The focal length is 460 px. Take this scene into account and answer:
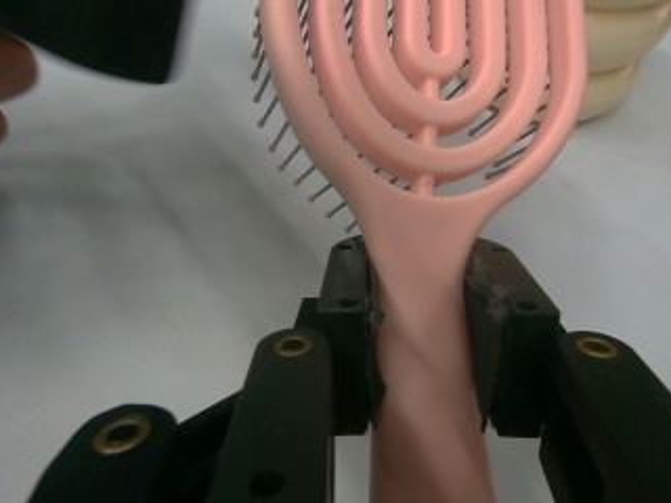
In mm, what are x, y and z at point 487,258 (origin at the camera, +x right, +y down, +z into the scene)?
(30, 1, 88)

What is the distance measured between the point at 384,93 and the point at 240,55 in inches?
8.83

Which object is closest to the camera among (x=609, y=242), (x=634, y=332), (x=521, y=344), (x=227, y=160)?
(x=521, y=344)

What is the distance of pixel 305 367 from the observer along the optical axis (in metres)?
0.07

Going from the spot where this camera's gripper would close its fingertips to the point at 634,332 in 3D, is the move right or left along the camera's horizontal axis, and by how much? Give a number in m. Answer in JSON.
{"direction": "right", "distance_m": 0.105}

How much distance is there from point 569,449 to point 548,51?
7.4cm

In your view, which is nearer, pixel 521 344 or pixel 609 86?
pixel 521 344

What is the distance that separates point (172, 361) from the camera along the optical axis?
180 millimetres

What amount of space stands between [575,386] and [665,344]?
15.2 cm

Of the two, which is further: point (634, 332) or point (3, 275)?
point (3, 275)

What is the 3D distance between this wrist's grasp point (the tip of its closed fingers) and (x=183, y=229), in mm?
134

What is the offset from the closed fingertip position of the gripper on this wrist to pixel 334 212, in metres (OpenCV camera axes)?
(-0.018, -0.024, 0.102)

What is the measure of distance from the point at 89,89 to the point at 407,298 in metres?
0.26

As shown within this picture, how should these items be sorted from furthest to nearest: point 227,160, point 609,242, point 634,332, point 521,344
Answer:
1. point 227,160
2. point 609,242
3. point 634,332
4. point 521,344

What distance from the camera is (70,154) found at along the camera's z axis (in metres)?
0.24

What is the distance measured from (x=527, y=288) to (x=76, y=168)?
230mm

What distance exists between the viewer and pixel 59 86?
0.27m

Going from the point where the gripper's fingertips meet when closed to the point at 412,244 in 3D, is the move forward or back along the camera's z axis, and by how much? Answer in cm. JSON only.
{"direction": "back", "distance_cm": 2.4}

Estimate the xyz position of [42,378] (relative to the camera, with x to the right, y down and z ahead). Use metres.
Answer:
(-0.108, 0.047, 0.178)

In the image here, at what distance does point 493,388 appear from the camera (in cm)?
7.4

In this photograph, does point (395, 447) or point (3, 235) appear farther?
point (3, 235)

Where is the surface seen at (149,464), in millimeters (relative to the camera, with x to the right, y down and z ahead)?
(-21, 24, 54)

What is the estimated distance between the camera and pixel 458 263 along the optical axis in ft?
0.29

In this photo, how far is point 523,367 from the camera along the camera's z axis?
2.78 inches

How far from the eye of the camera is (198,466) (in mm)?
65

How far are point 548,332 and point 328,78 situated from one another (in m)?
0.06

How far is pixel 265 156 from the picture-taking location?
23.5cm
